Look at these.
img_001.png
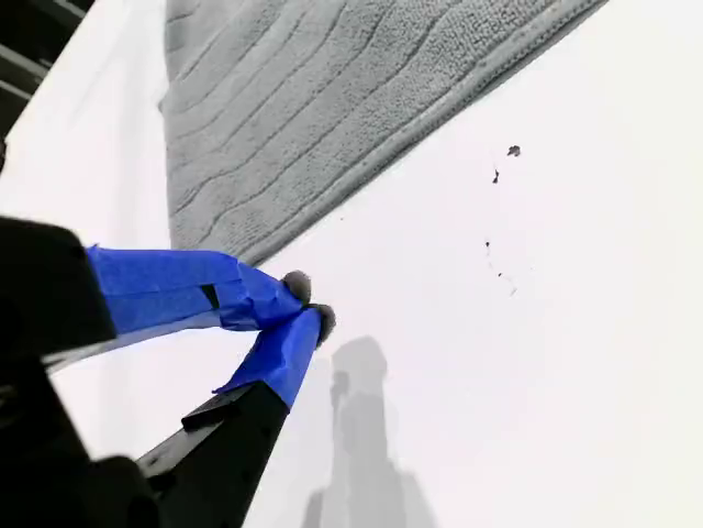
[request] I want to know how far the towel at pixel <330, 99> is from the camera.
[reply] 21.2 cm
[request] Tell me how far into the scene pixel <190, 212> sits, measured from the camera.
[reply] 26.6 cm
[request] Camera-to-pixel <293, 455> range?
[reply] 16.5 cm
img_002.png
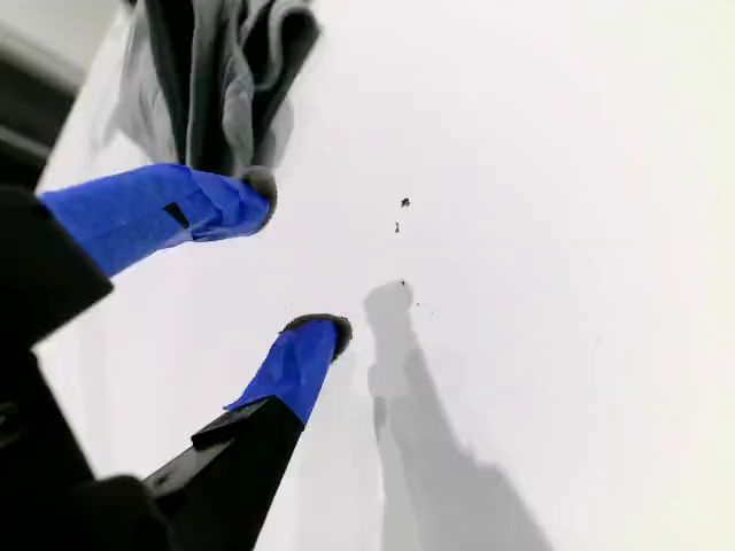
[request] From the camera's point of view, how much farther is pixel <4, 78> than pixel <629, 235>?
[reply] 92.2 cm
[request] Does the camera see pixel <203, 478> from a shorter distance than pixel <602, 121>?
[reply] Yep
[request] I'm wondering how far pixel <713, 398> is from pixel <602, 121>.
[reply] 7.1 cm
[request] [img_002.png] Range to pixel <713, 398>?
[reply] 9.9 cm
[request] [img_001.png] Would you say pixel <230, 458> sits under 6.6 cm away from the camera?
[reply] Nope
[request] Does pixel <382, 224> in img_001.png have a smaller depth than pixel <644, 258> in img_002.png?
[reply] Nope
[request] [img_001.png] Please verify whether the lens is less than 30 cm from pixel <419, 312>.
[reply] Yep
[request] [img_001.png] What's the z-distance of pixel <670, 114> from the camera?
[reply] 11.7 cm
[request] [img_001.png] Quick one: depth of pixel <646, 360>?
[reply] 10.7 cm
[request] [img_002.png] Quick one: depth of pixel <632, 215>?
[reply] 12.0 cm
